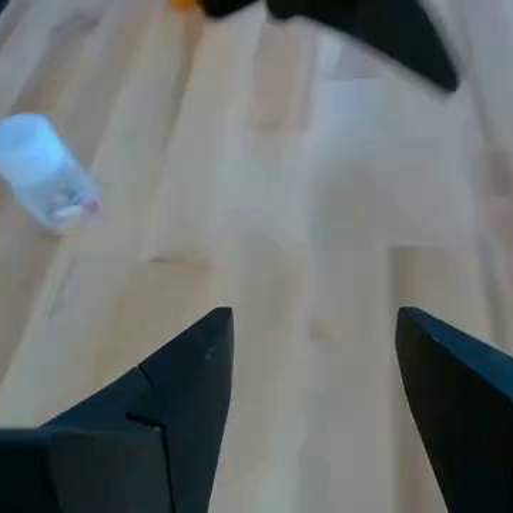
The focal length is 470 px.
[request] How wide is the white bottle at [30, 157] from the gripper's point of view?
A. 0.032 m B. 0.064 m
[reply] A.
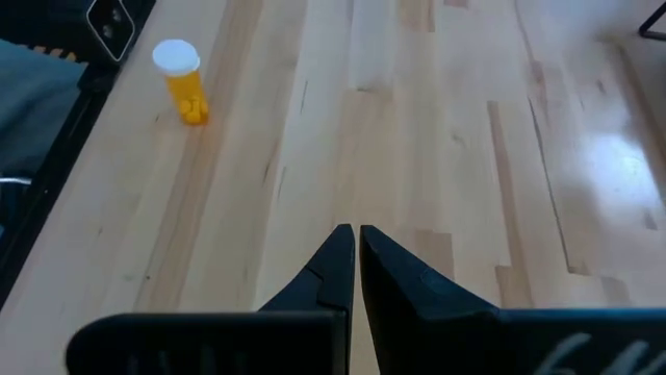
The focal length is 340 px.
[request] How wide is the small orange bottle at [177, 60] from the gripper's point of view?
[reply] 0.023 m.
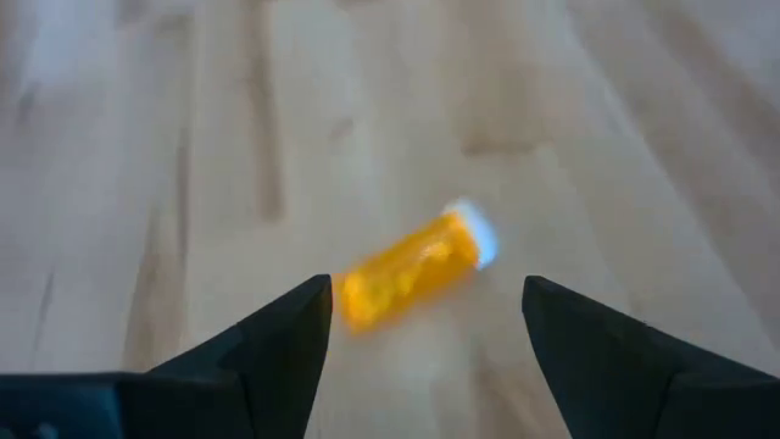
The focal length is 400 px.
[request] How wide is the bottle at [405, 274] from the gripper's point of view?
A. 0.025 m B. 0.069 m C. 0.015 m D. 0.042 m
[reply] A.
